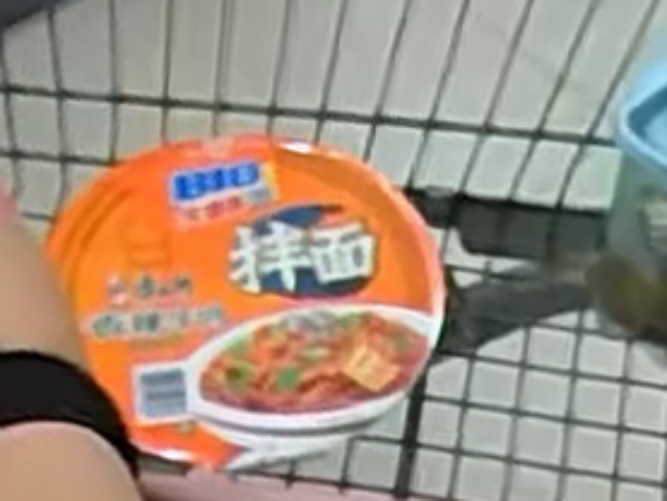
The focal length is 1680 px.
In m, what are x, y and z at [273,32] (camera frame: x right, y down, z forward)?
(-0.028, -0.101, 0.783)

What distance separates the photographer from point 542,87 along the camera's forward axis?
0.787 meters

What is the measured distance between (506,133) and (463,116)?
23mm

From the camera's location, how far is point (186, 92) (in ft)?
2.646

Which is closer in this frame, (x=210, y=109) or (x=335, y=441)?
(x=335, y=441)

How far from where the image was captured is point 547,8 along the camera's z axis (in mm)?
754

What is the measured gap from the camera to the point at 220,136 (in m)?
0.814

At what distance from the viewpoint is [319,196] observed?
791 millimetres

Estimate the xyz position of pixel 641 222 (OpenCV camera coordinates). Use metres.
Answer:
(0.142, -0.013, 0.770)

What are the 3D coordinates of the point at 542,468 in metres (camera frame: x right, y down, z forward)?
(0.099, 0.104, 0.794)

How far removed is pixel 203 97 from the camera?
2.654 feet

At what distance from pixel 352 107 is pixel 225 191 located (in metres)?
0.074

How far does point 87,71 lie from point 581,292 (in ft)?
0.895

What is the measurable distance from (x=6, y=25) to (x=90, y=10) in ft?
0.131

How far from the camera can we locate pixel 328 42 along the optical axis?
2.576 feet

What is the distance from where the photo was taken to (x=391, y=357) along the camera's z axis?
29.47 inches

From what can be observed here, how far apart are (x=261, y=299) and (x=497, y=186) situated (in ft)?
0.480

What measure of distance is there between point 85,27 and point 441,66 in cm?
16.6

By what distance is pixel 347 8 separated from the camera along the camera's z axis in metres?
0.769
